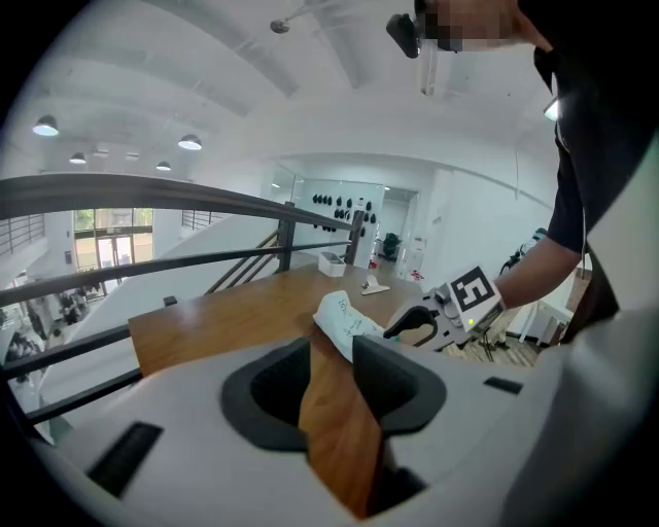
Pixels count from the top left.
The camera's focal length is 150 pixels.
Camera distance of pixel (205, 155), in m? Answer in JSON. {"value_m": 3.78}
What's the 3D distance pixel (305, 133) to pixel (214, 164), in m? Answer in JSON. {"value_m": 3.36}
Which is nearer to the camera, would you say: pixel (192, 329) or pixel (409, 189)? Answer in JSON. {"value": "pixel (192, 329)"}
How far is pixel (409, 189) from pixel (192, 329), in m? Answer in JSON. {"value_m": 4.37}
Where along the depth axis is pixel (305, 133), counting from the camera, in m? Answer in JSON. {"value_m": 2.37}
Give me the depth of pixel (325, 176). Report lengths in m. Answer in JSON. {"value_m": 4.21}
